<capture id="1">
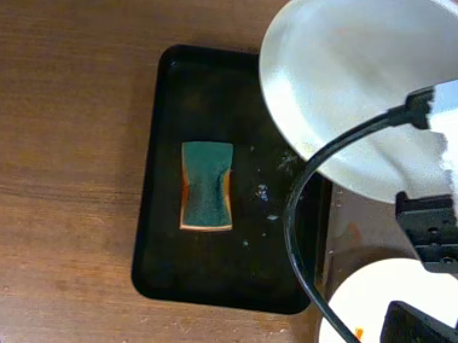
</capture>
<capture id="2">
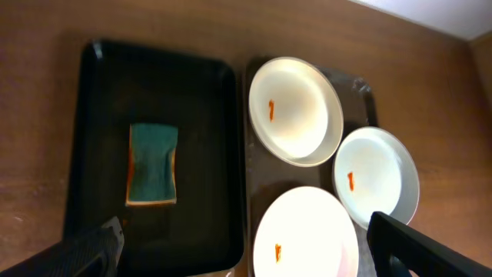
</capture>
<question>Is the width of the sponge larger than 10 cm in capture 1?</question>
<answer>no</answer>
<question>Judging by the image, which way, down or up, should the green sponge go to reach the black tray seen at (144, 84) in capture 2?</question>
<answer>up</answer>
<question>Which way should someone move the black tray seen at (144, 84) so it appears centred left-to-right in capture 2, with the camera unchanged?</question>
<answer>right</answer>
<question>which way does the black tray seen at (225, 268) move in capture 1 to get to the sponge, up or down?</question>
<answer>up</answer>
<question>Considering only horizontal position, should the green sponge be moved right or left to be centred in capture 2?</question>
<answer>right</answer>
